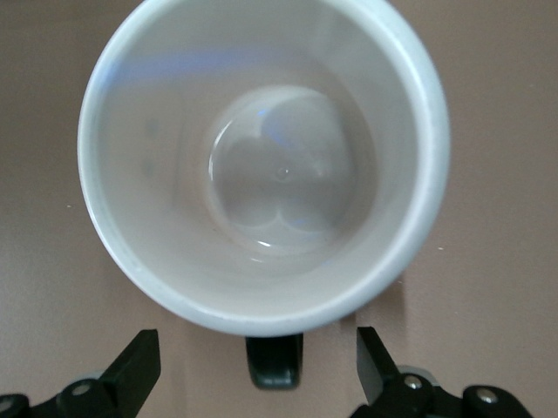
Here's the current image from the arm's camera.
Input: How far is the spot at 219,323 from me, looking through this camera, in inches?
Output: 3.3
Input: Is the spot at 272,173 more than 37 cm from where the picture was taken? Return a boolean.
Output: False
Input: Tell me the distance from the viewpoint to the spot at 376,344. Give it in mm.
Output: 130
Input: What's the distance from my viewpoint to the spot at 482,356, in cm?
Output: 16.6
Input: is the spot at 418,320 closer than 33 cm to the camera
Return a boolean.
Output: True
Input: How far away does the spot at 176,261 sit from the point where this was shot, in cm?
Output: 10.1
